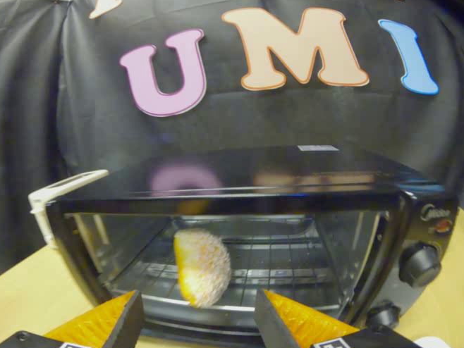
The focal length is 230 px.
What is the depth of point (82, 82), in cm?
67.6
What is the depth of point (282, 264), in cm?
29.4
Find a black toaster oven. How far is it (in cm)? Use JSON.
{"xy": [329, 238], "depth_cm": 25.0}
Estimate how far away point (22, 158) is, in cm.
61.7
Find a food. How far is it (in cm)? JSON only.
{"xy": [201, 253], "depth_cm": 20.2}
